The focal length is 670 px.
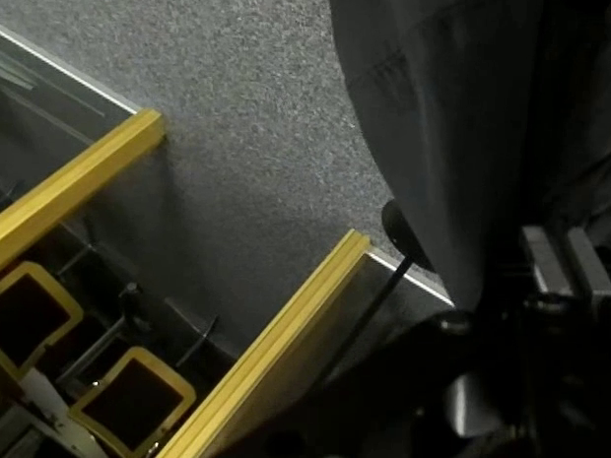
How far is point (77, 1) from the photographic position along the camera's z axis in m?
2.509

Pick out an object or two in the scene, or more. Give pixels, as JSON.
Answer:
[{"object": "jacket", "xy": [463, 36]}]

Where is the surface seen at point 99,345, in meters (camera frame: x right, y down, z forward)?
(-1.336, 0.765, 4.860)

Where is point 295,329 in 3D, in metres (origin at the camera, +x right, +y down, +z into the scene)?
(-0.024, 0.327, 2.270)

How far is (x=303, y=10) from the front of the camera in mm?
1819

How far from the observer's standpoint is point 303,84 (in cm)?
204.5

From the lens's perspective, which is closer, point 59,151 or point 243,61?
point 243,61

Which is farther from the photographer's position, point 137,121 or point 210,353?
point 210,353

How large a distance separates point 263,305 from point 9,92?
1.569 m

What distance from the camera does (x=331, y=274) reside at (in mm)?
2404

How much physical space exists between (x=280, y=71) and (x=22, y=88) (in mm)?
1740

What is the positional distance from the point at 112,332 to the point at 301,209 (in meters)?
2.779

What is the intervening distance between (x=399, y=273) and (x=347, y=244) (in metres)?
0.290

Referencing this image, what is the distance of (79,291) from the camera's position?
15.091 feet

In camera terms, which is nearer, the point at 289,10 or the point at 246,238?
the point at 289,10

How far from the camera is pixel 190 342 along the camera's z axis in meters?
4.507

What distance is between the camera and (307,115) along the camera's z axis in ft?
7.027

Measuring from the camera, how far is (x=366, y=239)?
2.440 m
